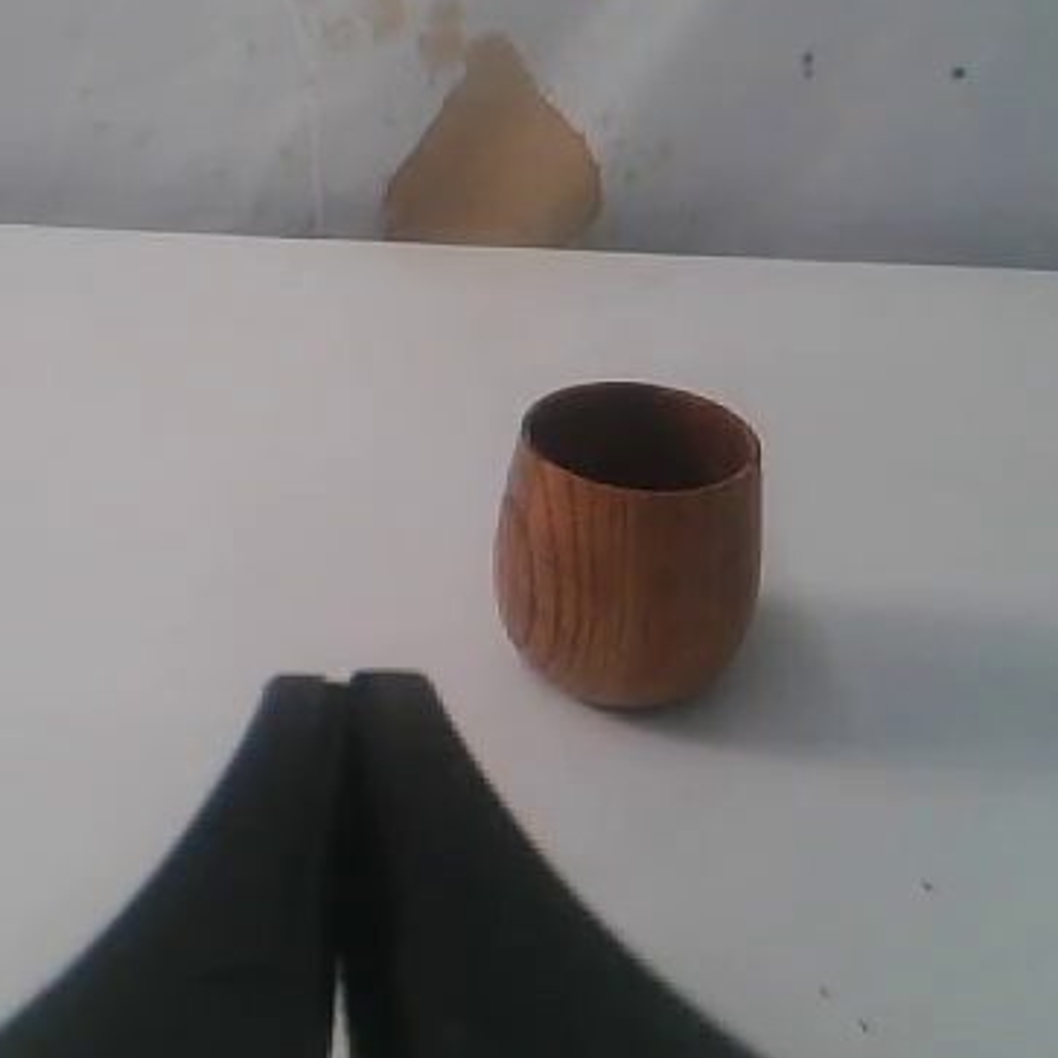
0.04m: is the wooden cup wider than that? Yep
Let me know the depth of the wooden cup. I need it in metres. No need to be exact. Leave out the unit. 0.38
